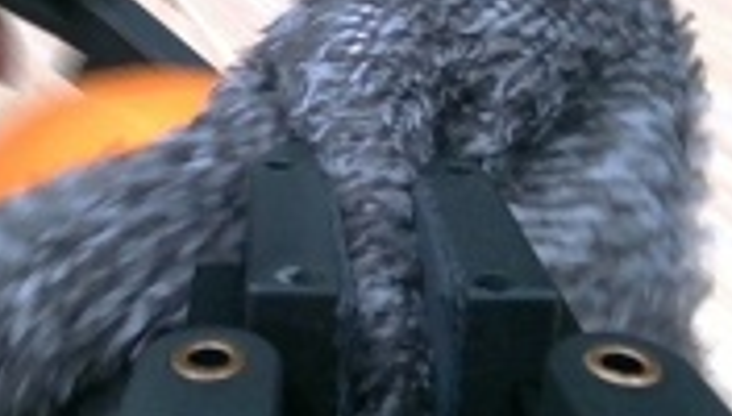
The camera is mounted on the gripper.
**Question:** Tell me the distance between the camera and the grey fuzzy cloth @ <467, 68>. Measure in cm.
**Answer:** 9.8 cm.

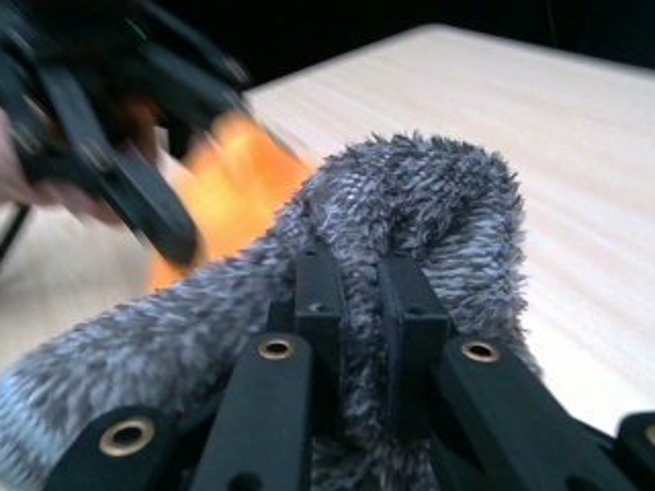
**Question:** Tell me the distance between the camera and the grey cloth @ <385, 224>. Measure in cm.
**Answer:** 8.7 cm.

